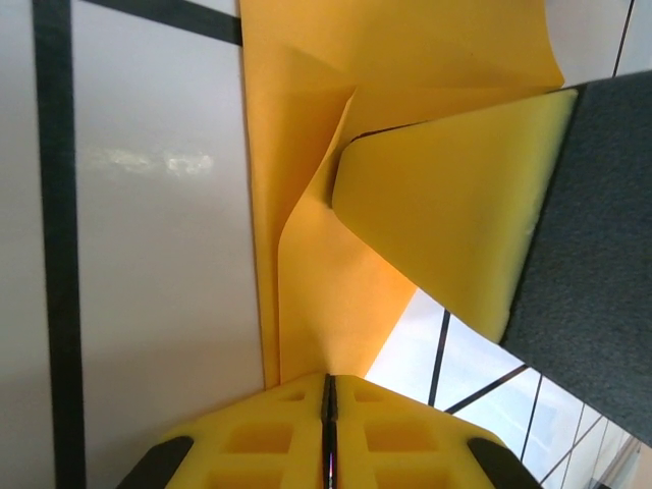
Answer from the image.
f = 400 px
What is the fingertip distance to the strip at [53, 38]? (Unit: cm) Return JSON. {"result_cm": 8.2}
